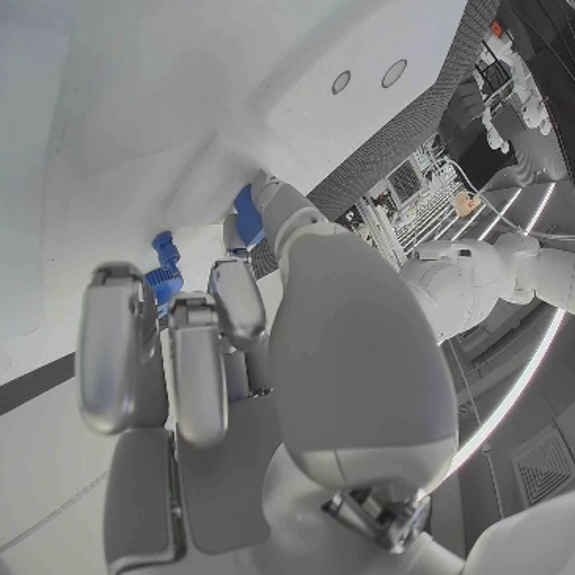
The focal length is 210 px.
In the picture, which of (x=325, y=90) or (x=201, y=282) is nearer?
(x=325, y=90)

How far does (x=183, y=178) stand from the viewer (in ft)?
0.319

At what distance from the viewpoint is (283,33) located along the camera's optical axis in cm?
5.8

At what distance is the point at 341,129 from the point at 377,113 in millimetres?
47

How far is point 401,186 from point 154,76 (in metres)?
3.083

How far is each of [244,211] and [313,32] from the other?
98 millimetres

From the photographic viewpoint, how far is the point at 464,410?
2.203 metres

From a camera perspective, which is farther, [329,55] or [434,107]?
[434,107]

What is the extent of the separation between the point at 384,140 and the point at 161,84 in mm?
331

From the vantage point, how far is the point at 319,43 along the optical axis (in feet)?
0.225

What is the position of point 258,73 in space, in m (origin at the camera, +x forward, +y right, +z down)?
(0.070, -0.012, -0.071)

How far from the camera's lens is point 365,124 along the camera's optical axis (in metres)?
0.171

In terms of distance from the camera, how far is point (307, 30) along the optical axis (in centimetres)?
6.0

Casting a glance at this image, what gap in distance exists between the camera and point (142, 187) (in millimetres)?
82

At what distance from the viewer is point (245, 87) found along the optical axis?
0.073 metres

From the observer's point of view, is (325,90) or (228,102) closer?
(228,102)

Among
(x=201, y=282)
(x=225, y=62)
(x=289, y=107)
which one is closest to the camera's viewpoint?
(x=225, y=62)

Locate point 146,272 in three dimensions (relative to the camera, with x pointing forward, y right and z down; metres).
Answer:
(0.149, -0.113, -0.008)

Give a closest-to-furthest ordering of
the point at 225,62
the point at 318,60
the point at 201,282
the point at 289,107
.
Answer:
1. the point at 225,62
2. the point at 318,60
3. the point at 289,107
4. the point at 201,282

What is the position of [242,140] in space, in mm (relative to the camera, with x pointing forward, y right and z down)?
(102, -24, -63)

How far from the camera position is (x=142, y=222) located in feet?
0.334

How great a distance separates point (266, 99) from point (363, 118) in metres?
0.114

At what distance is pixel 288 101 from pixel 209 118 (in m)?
0.044
